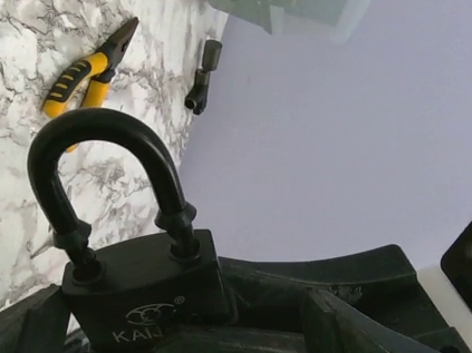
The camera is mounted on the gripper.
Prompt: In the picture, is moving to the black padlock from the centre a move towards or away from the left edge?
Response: Towards.

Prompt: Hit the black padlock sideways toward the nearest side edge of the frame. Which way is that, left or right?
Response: Left.

